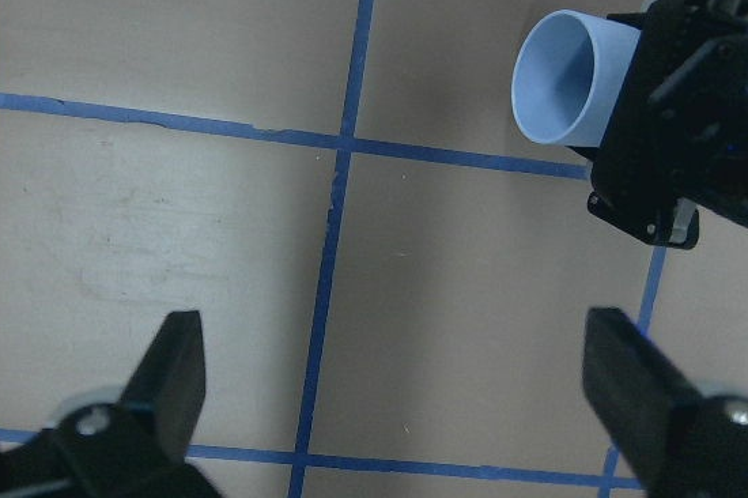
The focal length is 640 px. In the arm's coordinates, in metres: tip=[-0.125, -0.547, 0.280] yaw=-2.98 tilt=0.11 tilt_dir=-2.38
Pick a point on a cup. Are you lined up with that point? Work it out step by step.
Cup: pixel (575, 55)
Going straight down, the gripper lands at: (334, 168)
Offset right in the image ≈ 0.138 m
Offset up in the image ≈ 0.073 m
Image right, in the arm's axes = (cos(yaw), sin(yaw)) = (cos(-2.98), sin(-2.98)) = (-0.987, -0.161)
Image up, in the arm's axes = (-sin(yaw), cos(yaw)) = (0.161, -0.987)
Move = offset right × image right + offset up × image up = 0.138 × (-0.987, -0.161) + 0.073 × (0.161, -0.987) = (-0.124, -0.094) m
New position = tip + move = (-0.125, -0.547) + (-0.124, -0.094) = (-0.249, -0.641) m
Length of the move = √((-0.124)² + (-0.094)²) = 0.156 m
Lined up (within 0.02 m)? 0.156 ≥ 0.02, so no
